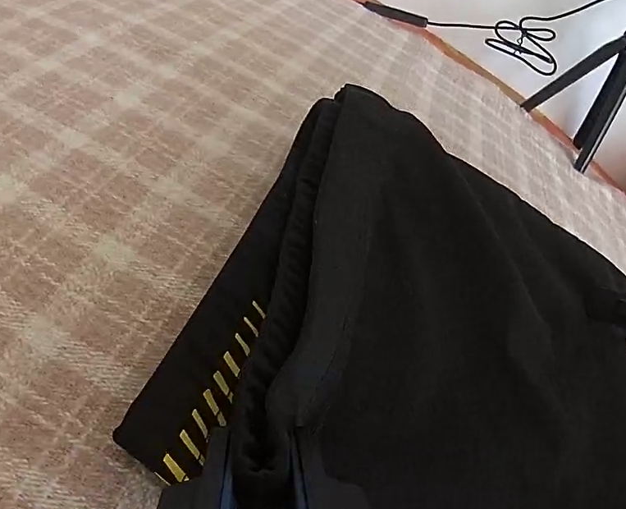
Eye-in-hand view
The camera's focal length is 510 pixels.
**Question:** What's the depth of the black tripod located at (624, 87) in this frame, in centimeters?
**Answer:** 44.5 centimeters

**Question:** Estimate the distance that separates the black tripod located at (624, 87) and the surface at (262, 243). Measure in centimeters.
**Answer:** 48.0 centimeters

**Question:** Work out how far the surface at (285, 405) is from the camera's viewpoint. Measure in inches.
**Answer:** 4.6 inches

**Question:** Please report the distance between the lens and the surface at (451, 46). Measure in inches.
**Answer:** 22.6 inches

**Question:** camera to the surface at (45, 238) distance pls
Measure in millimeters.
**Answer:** 148 millimeters

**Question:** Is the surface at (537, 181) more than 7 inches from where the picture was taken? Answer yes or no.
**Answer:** yes

